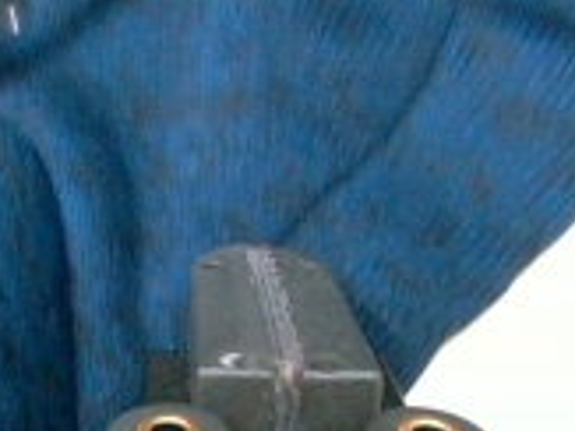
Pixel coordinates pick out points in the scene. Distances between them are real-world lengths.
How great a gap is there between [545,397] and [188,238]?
0.064 metres

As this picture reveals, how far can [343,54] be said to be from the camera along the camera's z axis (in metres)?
0.142

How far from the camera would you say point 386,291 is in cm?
11.9

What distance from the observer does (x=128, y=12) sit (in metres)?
0.150

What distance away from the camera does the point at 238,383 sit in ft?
0.264

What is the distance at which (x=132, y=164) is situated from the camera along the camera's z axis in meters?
0.137

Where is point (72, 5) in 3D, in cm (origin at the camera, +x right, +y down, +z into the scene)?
(-4.1, -4.0, 14.4)

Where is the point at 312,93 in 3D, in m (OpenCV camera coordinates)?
(0.004, -0.021, 0.139)

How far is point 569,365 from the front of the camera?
5.25 inches

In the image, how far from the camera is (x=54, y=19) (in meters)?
0.143

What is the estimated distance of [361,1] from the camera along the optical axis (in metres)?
0.146

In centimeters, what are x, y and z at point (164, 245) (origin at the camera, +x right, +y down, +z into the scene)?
(-2.1, 0.5, 12.8)

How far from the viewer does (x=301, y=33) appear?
0.468 ft
